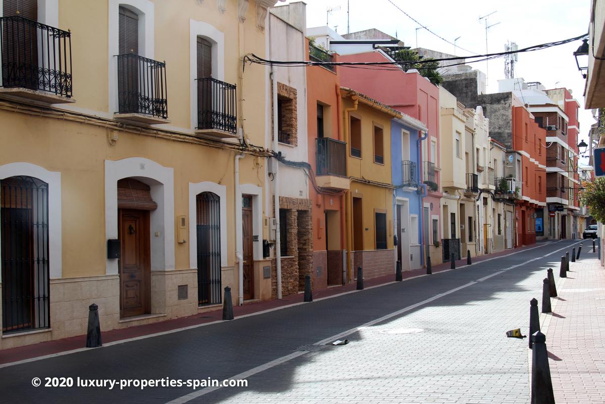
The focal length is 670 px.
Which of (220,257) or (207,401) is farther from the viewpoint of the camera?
(220,257)

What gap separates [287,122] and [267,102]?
1640mm

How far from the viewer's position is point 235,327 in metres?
12.7

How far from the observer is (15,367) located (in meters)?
8.92

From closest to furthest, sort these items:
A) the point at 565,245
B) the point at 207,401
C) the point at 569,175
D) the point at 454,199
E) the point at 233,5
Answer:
the point at 207,401
the point at 233,5
the point at 454,199
the point at 565,245
the point at 569,175

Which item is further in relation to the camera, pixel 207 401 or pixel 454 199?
pixel 454 199

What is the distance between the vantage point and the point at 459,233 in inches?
1550

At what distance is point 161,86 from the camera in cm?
1374

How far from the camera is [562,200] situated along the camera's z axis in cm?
7099

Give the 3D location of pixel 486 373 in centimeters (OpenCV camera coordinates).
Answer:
(218, 204, 796)

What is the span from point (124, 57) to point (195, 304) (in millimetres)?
5549

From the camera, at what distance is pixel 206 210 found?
15962mm

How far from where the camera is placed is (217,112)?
15.6 metres

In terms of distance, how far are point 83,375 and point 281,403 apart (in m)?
2.95

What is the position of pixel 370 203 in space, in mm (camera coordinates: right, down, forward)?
(2656, 69, 26140)

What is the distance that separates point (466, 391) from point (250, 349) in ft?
13.2

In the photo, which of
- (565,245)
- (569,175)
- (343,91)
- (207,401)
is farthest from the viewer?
(569,175)

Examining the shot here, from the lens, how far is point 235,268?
16672 millimetres

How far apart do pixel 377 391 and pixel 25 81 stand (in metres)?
7.36

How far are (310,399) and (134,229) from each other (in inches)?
322

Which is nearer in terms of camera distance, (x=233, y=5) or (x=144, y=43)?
(x=144, y=43)

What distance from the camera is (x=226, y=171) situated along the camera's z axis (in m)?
16.5

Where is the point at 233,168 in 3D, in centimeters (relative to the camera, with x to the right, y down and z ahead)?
(-173, -84, 1678)
